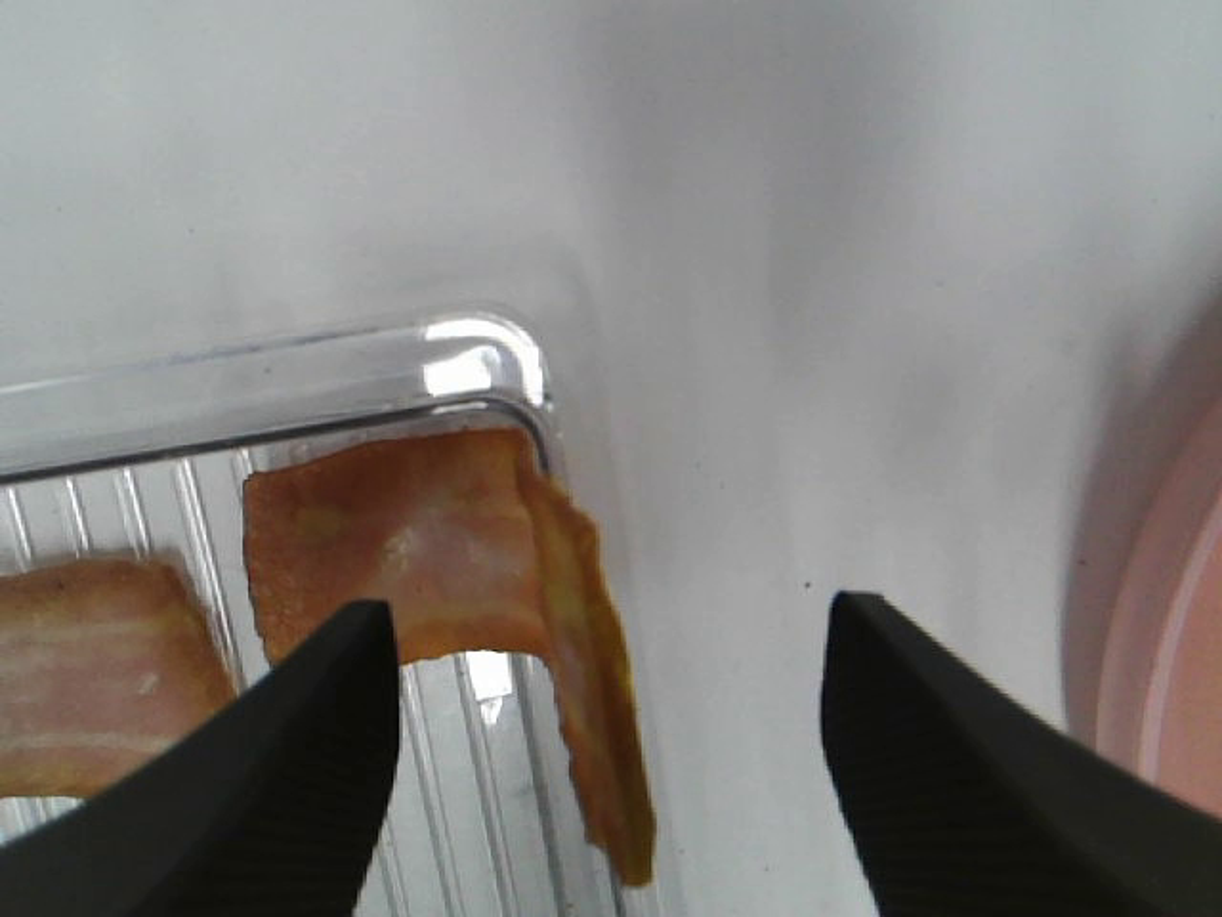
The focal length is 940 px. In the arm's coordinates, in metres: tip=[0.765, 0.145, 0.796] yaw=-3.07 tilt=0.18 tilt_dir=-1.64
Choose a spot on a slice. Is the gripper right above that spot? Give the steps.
Slice: pixel (111, 673)
Where the gripper would land: (606, 663)
Offset right in the image: about -0.090 m
Offset up in the image: about -0.029 m
Image right, in the arm's axes = (cos(yaw), sin(yaw)) = (cos(-3.07), sin(-3.07)) = (-0.997, -0.072)
Image up, in the arm's axes = (-sin(yaw), cos(yaw)) = (0.072, -0.997)
Move = offset right * image right + offset up * image up = -0.090 * (-0.997, -0.072) + (-0.029) * (0.072, -0.997) = (0.088, 0.035) m
Target = tip + move = (0.765, 0.145) + (0.088, 0.035) = (0.853, 0.180) m
Distance to move = sqrt(0.088^2 + 0.035^2) = 0.095 m
Lined up (within 0.02 m)? 0.095 >= 0.02, so no
